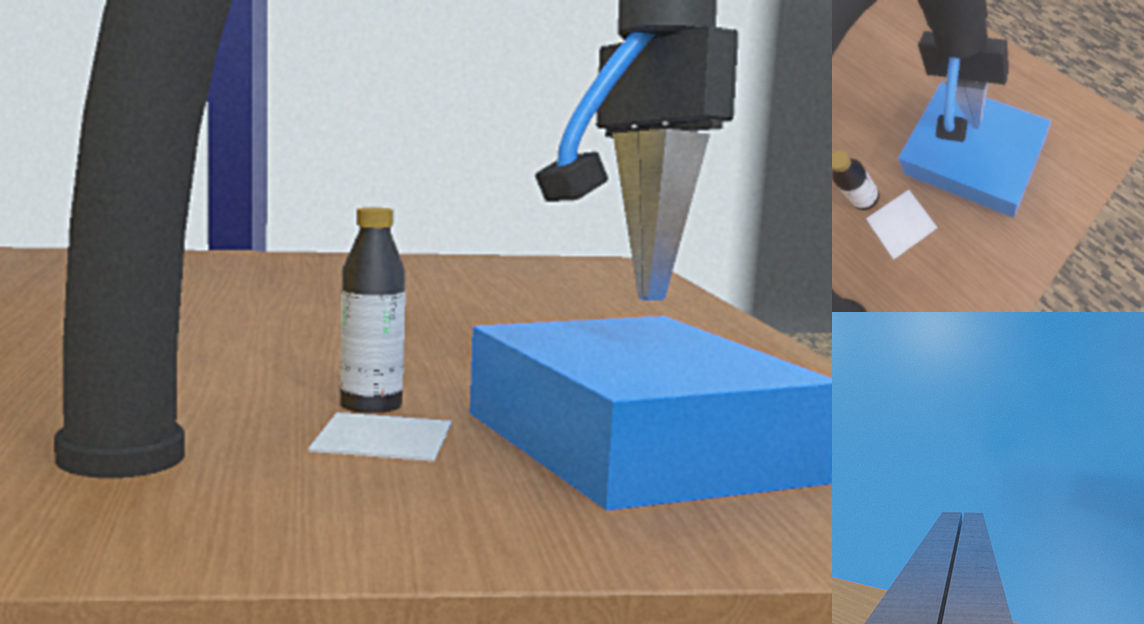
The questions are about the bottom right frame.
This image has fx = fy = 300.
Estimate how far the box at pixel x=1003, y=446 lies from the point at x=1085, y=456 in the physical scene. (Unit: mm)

Just about 33 millimeters.

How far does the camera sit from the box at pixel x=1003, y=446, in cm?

Estimated at 12.5 centimeters.

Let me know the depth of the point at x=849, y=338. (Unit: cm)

I'd say 11.6 centimeters.

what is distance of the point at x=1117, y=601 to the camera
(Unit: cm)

The camera is 15.0 centimeters from the point at x=1117, y=601.

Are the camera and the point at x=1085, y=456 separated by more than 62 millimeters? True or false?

true

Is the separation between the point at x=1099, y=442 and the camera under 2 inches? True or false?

false

